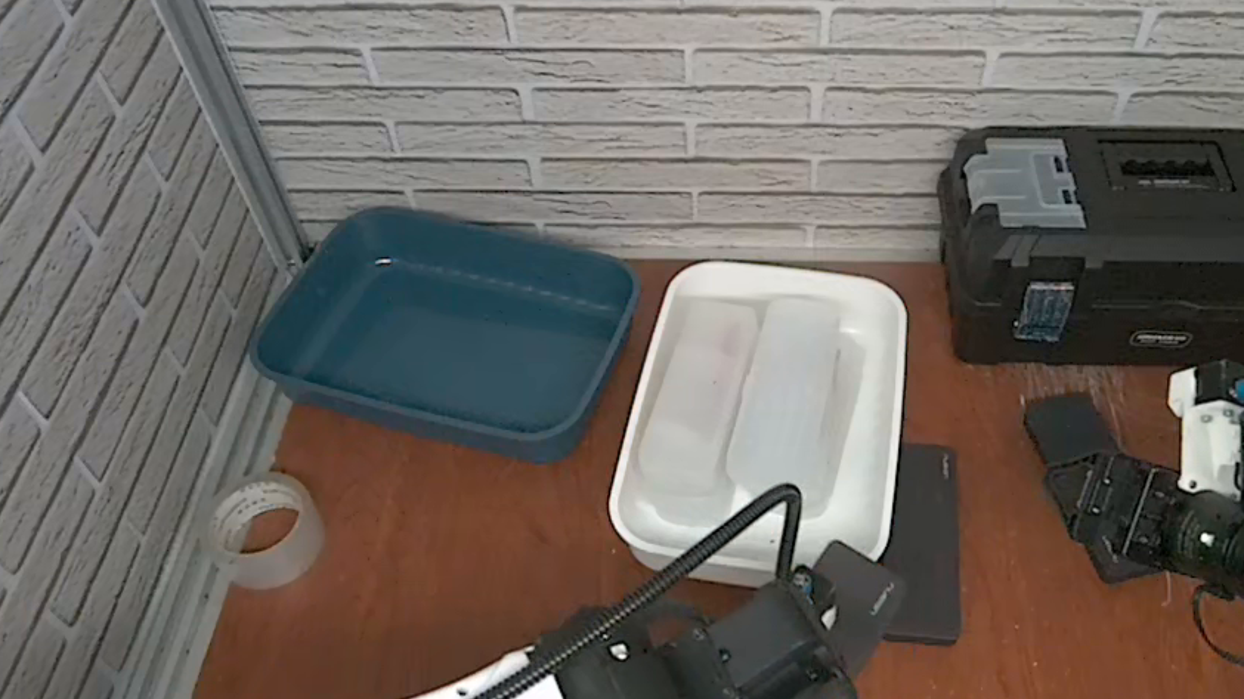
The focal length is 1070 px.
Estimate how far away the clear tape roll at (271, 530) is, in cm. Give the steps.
Real span ≈ 11.0 cm
Endpoints: (271, 470), (271, 591)
Span in pixels = 591 − 470 = 121 px
Depth = focal length × real span / span in pixels = 1070 × 11.0 / 121 = 97.3 cm
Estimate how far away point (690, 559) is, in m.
0.543
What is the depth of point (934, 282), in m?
1.193
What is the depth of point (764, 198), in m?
1.217
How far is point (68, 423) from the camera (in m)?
0.872
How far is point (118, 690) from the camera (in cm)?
95.1
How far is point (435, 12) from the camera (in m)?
1.044
